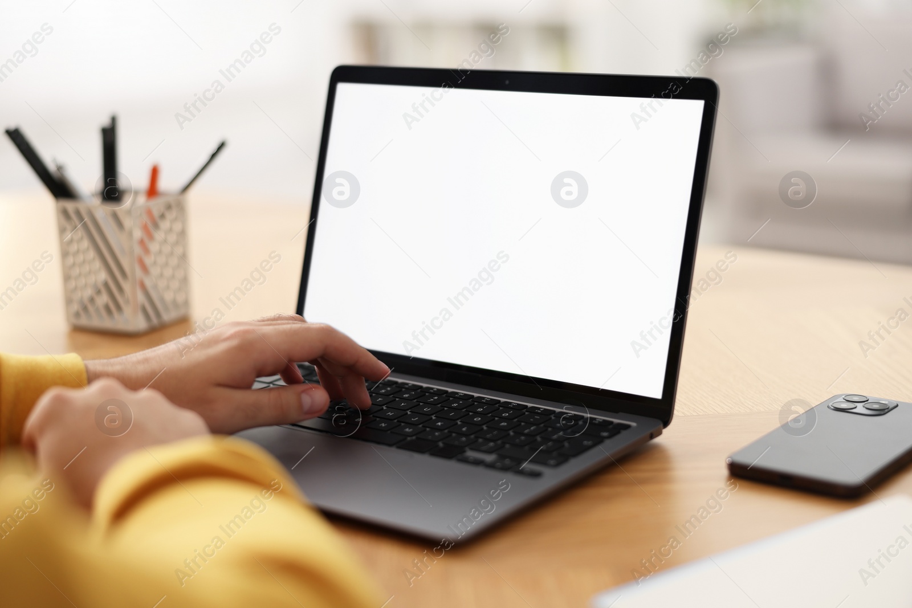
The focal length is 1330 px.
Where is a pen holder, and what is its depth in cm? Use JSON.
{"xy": [124, 264], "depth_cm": 101.5}
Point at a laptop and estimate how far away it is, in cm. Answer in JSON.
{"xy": [495, 285], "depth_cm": 83.9}
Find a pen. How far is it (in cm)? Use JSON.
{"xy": [109, 162], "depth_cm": 102.5}
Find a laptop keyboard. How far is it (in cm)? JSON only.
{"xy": [460, 427], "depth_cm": 75.2}
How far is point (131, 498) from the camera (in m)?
0.555
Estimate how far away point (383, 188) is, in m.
0.893
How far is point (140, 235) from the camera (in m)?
1.018
